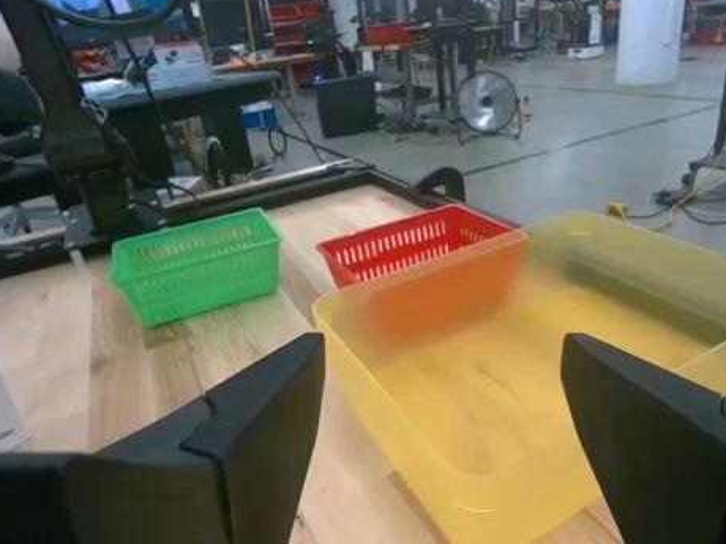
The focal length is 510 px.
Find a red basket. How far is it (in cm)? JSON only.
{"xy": [389, 246], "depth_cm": 48.5}
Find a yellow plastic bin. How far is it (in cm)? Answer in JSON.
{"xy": [452, 391], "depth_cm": 34.6}
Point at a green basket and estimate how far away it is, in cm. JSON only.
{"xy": [190, 268], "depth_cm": 45.9}
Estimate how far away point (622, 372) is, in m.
0.084
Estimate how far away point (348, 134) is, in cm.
499.3
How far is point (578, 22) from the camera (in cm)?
478.7
